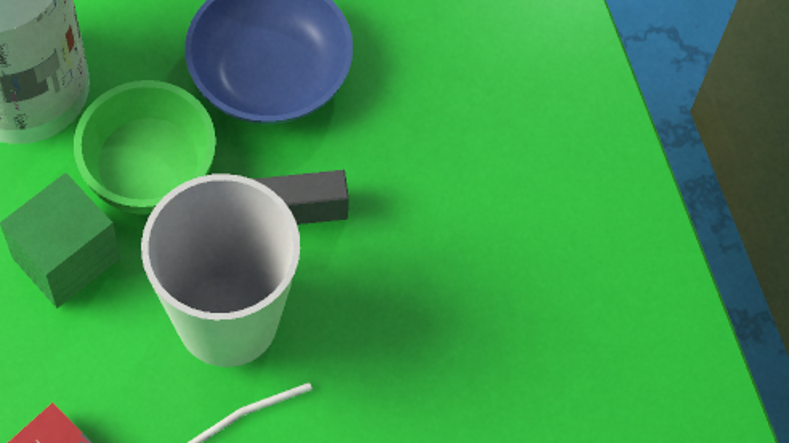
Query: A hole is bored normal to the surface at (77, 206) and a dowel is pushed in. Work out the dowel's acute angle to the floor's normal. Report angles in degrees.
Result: 0
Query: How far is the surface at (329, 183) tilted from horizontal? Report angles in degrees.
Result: 0
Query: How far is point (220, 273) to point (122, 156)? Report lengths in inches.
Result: 3.2
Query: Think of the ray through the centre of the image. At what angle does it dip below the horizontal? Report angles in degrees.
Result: 65
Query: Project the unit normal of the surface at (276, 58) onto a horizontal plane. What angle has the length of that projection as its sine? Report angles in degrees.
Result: 0
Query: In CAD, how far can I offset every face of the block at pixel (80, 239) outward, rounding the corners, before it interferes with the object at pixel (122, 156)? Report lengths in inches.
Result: 0.3
